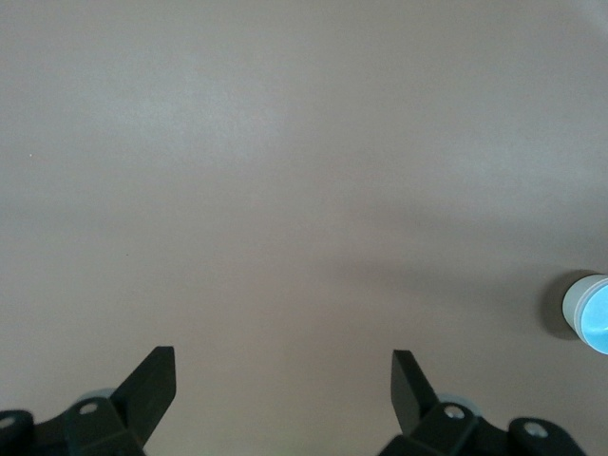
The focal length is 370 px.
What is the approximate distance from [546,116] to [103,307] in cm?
76.3

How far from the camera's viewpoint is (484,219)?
1.887 feet

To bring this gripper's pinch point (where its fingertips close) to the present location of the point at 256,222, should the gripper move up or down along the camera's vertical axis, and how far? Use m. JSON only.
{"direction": "up", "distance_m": 0.077}

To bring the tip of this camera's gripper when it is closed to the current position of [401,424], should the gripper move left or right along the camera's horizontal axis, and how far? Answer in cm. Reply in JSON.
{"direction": "right", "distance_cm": 4.5}

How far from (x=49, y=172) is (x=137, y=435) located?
0.59m

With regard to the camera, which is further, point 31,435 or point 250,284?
point 250,284

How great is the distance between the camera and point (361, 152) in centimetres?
55.9

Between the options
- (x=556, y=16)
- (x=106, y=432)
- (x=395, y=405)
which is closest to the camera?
(x=106, y=432)

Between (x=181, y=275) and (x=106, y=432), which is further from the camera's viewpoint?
(x=181, y=275)

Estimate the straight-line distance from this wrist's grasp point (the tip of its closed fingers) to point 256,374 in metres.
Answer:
0.50

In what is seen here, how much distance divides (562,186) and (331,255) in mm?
374

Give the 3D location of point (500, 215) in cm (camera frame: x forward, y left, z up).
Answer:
(57.4, -30.3, 2.7)

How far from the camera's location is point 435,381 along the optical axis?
0.62m

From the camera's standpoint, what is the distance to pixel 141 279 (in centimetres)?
60.0

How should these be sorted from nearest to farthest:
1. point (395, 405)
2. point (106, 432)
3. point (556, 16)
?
point (106, 432)
point (395, 405)
point (556, 16)

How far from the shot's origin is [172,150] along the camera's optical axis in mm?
562

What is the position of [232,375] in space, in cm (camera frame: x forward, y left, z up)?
(62.8, 12.8, -24.6)

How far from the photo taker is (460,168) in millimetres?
562

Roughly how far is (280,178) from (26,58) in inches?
16.30

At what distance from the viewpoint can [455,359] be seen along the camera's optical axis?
2.021 feet

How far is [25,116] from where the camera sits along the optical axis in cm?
55.5

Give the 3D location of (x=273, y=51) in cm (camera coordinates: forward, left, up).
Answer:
(53.5, 4.9, 26.4)

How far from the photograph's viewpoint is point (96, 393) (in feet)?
2.09

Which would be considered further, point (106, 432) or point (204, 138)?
point (204, 138)

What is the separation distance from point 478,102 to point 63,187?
2.136 feet

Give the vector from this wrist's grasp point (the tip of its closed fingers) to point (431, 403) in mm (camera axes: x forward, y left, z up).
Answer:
(-50, -49, 9)

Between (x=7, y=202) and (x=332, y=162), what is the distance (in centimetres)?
51.8
